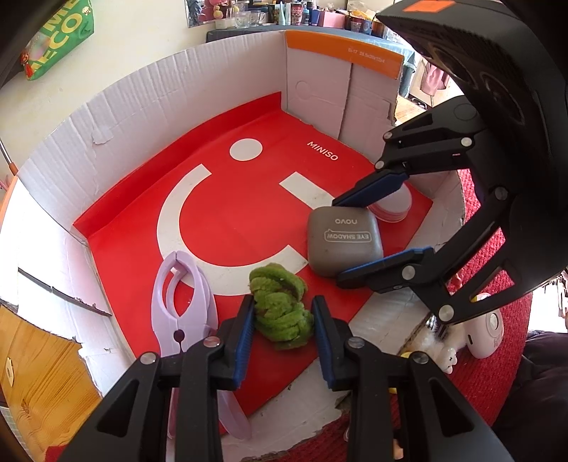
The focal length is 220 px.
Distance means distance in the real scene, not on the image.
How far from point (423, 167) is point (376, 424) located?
0.441 ft

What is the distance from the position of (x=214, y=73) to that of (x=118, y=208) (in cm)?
15.2

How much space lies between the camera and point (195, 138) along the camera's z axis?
18.1 centimetres

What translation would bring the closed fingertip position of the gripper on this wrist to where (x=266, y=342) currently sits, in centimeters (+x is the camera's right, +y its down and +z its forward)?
(-1.1, 2.1, -1.1)

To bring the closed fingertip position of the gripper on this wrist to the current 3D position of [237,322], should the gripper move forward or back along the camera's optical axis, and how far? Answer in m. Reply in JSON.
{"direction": "back", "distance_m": 0.039}

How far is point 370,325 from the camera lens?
0.106 metres

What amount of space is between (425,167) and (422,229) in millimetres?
54

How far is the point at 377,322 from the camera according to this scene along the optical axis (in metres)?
0.104

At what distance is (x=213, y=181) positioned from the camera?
7.07 inches

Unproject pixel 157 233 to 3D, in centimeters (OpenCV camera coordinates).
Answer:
(-10.3, -1.1, 15.4)

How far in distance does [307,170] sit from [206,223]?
0.099 meters

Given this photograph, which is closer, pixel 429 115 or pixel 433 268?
pixel 433 268

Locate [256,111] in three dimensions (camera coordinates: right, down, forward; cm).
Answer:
(-3.1, -15.2, 21.0)

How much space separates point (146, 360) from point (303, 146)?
0.212m

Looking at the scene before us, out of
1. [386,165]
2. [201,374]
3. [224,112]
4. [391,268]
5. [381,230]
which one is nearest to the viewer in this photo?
[201,374]

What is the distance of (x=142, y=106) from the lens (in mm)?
121

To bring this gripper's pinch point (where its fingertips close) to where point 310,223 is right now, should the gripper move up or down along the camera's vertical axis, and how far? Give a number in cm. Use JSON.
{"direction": "up", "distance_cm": 5.0}

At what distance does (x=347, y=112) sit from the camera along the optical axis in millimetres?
179

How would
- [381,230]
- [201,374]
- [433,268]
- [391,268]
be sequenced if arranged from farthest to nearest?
[381,230] → [391,268] → [433,268] → [201,374]

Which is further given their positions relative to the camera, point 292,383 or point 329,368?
point 292,383

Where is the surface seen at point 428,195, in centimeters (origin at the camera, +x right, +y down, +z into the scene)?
(13.3, -4.7, 16.6)

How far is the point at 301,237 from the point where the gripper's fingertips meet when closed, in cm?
4.9

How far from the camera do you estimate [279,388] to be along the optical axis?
0.348 feet

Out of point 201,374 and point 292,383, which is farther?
point 292,383

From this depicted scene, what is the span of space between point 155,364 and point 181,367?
10mm

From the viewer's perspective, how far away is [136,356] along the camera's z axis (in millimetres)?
111

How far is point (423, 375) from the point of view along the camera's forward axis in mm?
55
